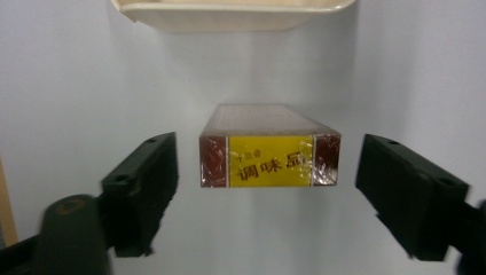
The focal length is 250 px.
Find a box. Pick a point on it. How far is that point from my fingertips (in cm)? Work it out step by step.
Where the fingertips would meet: pixel (262, 156), depth ≈ 11.2 cm
Box: pixel (267, 147), depth ≈ 10.3 cm
Forward = object depth − fingertip depth = 10.3 − 11.2 = -0.9 cm
Right of the fingertips ≈ 0.2 cm
Down from the fingertips ≈ -0.4 cm
Total distance = √(forward² + right² + down²) = √((-0.9)² + 0.2² + (-0.4)²) = 1.0 cm
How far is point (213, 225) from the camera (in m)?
0.244
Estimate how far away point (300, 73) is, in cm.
21.4
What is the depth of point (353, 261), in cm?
25.8
